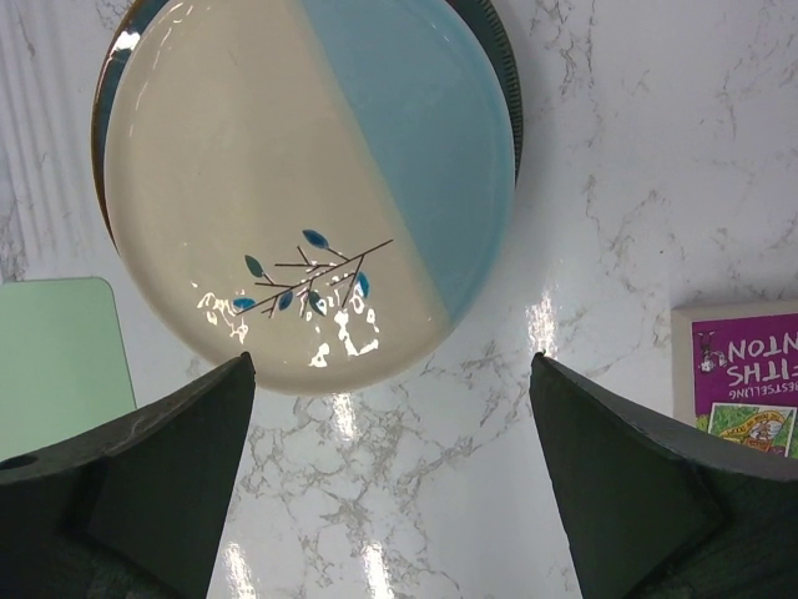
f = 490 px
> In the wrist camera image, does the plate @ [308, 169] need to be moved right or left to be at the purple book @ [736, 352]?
right
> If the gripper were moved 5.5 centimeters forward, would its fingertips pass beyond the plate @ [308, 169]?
No
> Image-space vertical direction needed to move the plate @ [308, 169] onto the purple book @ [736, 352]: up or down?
down
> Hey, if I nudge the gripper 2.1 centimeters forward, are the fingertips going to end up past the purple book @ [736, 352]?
No
